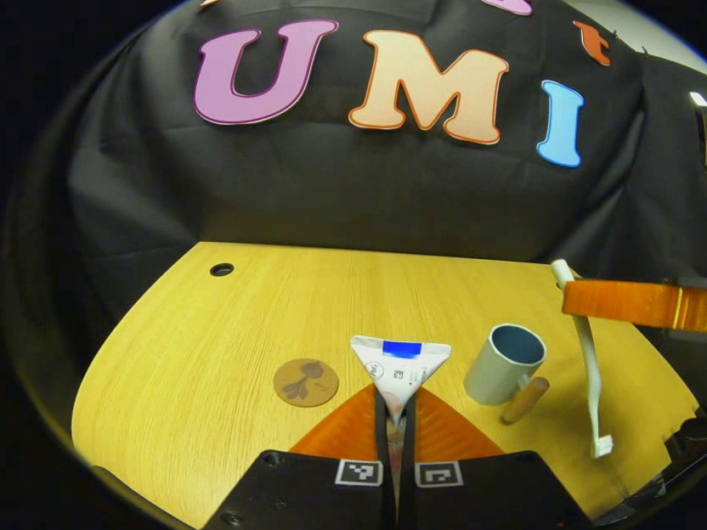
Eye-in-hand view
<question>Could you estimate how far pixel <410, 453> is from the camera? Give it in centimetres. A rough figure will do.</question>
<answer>Approximately 7cm</answer>
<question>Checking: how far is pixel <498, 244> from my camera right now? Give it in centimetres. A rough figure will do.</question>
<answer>Approximately 66cm</answer>
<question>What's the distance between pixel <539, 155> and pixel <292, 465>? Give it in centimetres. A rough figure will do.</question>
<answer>Approximately 75cm</answer>
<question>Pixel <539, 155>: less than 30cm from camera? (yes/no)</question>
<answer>No</answer>
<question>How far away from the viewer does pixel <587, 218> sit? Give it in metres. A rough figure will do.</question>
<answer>Approximately 0.60m</answer>
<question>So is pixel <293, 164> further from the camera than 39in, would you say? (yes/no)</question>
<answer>No</answer>
